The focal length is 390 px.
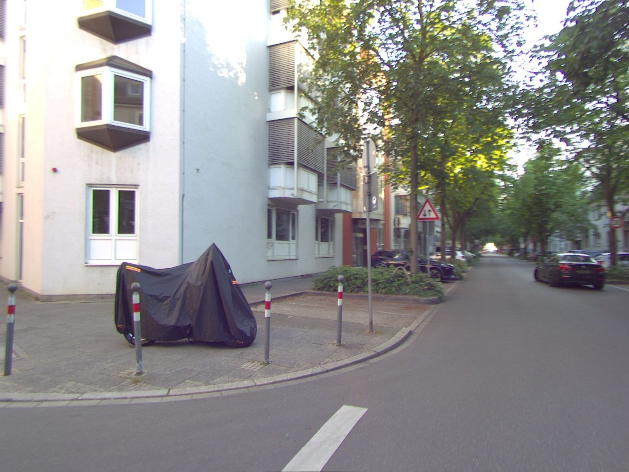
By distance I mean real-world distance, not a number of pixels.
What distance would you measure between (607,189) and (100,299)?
23.2m

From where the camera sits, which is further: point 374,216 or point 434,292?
point 374,216

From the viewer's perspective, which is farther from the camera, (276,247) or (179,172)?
(276,247)

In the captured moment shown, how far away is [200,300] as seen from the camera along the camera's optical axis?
18.7 ft

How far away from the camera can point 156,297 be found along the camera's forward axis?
5828mm

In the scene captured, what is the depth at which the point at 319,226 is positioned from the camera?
23.2 metres

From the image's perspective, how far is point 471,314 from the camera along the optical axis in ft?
29.3

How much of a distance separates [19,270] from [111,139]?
572 cm

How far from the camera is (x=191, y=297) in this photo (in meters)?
5.85

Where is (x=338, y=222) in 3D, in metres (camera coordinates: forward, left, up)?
(22.81, -1.41, 0.77)

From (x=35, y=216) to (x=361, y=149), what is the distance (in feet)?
30.2

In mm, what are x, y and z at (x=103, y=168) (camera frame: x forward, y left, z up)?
(10479, 5691, 1740)

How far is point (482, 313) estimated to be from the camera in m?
9.14

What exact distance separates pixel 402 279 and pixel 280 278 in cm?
587

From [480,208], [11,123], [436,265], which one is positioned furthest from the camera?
[480,208]

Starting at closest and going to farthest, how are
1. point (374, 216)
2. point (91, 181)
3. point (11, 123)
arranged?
point (91, 181) → point (11, 123) → point (374, 216)

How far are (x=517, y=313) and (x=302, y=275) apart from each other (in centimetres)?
1034

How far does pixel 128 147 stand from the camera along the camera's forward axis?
10594 millimetres

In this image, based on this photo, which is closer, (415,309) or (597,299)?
(415,309)

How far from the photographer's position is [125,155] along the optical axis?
34.7 feet

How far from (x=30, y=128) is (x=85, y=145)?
2.59 metres

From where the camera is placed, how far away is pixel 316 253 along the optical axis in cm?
2002

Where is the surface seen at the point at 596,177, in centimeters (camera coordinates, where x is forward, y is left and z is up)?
(2138, -1554, 307)
